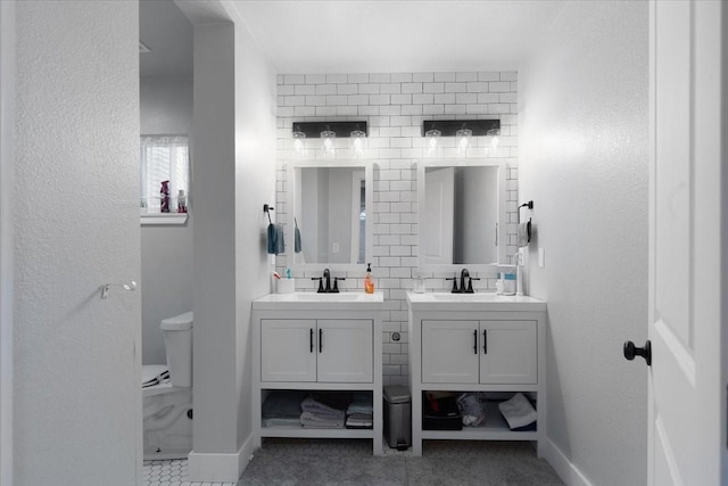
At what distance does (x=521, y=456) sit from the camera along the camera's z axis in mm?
2627

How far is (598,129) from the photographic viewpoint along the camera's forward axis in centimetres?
193

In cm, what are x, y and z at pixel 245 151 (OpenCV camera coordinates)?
(-73, -56, 259)

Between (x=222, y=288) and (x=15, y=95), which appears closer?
(x=15, y=95)

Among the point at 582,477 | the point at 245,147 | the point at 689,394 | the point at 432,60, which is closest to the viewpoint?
the point at 689,394

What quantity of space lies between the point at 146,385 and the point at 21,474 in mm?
1778

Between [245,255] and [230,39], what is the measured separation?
4.08ft

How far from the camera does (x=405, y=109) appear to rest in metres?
3.28

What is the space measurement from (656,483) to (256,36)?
2913 mm

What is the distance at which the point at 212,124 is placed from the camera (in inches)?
94.4

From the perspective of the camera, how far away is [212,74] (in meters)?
2.38

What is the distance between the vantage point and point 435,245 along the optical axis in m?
3.27

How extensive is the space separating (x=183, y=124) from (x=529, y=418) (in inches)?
131

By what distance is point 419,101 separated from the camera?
3.28 metres

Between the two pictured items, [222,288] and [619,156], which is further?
[222,288]

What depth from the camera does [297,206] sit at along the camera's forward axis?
332cm

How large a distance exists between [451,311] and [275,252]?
1.26 metres

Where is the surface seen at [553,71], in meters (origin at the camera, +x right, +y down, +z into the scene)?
(1.12, -1.02, 2.49)

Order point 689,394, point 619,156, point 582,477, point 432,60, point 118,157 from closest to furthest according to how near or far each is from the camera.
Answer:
point 689,394 < point 118,157 < point 619,156 < point 582,477 < point 432,60

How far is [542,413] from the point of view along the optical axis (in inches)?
103

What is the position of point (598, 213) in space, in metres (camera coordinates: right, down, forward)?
(1.08, -0.14, 1.93)

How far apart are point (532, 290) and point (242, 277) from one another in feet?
6.38

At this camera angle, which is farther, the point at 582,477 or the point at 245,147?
the point at 245,147
